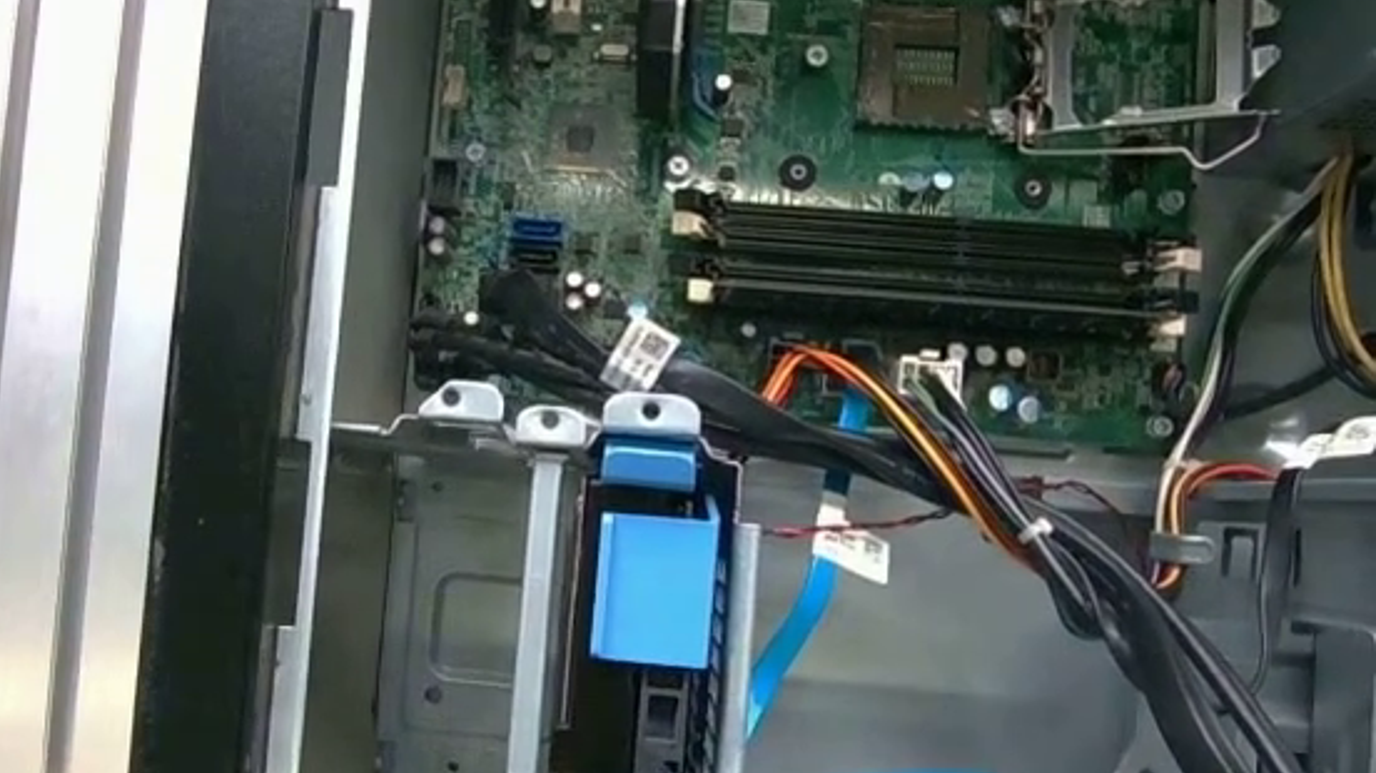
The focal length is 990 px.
The answer for where the motherboard located at [741, 61] is vertically in the image relative to the blue drive-bay latch is up.
Along the camera's depth axis, the motherboard located at [741, 61] relative to the blue drive-bay latch is farther.
